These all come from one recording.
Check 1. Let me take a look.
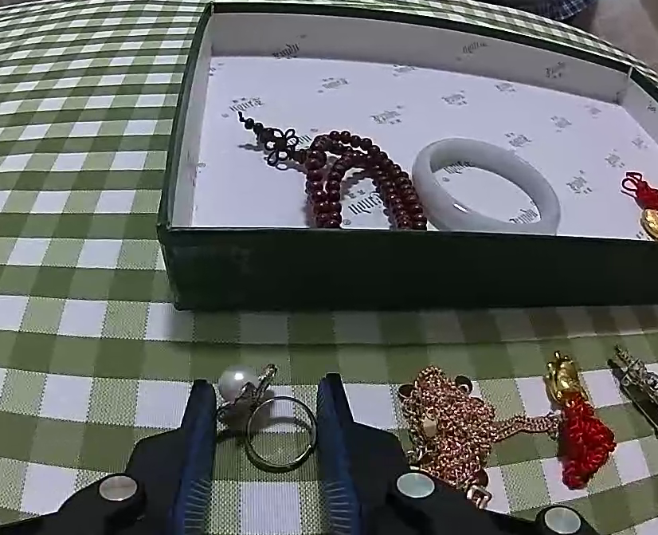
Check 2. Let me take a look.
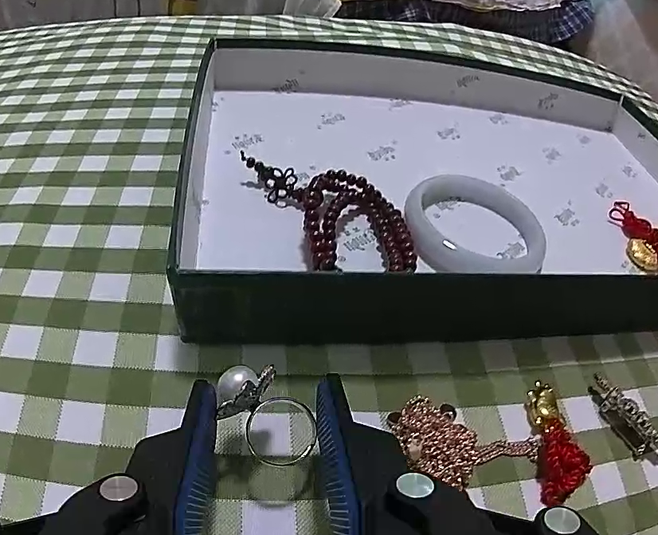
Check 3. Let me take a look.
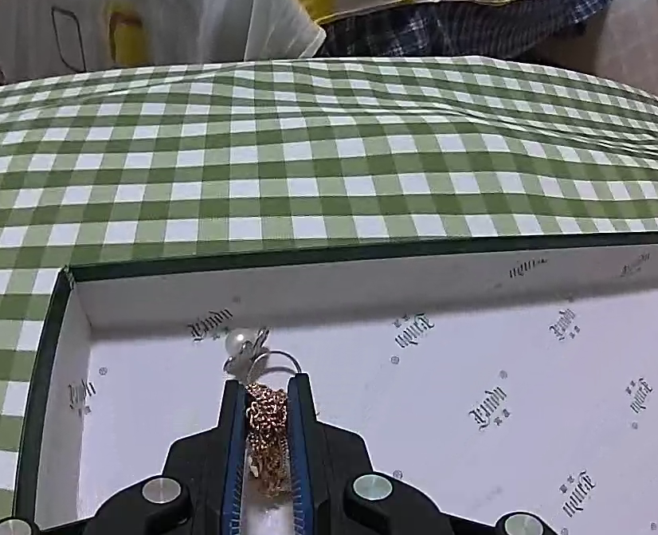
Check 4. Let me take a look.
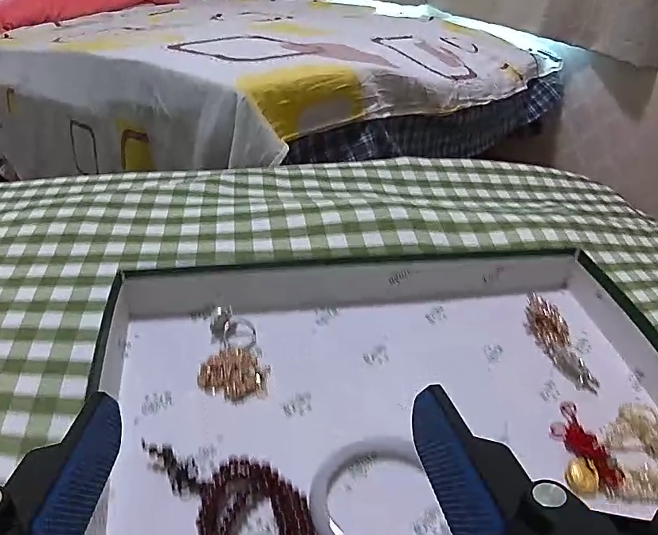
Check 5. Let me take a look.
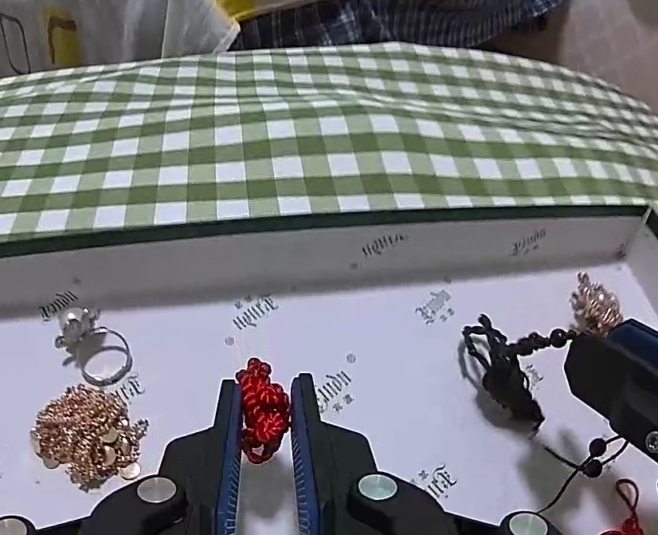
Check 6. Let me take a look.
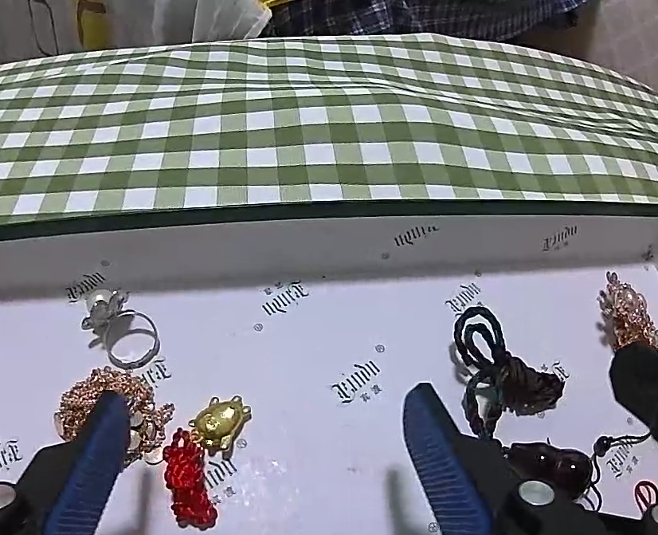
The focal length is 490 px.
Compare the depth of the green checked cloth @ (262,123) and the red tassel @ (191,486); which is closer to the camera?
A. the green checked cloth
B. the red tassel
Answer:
B
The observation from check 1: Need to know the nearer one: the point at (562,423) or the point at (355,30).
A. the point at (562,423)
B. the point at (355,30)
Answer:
A
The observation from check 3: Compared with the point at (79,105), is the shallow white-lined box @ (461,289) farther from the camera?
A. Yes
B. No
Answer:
B
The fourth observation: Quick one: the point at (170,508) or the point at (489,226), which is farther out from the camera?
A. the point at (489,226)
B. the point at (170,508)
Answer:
A
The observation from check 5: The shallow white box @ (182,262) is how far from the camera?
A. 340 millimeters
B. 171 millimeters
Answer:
B
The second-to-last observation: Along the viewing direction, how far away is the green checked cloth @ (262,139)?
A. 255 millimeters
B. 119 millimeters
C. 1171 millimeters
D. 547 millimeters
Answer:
A
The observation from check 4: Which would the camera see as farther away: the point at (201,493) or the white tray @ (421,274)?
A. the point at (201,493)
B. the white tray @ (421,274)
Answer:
B
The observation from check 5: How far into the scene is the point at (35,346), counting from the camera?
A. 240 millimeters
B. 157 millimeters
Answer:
B
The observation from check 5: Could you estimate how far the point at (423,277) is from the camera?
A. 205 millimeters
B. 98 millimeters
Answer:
A
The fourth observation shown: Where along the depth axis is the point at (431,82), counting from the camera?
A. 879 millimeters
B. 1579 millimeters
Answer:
A
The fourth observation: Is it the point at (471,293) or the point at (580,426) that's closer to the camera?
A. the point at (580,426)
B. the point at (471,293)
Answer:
A
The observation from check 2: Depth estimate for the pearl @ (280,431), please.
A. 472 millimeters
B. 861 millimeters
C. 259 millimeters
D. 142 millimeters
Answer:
D
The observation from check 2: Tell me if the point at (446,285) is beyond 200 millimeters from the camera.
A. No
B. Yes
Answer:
A
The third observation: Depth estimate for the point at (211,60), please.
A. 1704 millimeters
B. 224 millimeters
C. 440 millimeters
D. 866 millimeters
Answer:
C
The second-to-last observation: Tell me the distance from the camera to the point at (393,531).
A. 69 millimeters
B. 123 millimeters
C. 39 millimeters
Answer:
A
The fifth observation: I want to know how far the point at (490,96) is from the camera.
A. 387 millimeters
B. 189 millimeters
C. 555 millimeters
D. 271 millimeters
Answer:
A
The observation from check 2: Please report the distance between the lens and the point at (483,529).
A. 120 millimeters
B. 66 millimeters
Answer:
B
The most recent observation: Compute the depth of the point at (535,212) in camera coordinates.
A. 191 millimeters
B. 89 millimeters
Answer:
A
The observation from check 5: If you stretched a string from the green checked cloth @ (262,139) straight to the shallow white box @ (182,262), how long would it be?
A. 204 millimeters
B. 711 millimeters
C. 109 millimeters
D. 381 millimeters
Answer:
C
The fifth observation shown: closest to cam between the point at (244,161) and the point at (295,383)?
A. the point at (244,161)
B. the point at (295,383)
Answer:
B
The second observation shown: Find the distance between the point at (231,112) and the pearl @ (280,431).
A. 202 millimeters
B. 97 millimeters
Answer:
A
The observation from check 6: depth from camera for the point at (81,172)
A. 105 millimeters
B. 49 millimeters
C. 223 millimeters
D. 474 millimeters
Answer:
C
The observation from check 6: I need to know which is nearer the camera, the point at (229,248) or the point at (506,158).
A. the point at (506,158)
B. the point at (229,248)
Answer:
B
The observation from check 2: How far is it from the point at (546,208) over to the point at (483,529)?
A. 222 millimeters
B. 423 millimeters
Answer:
A
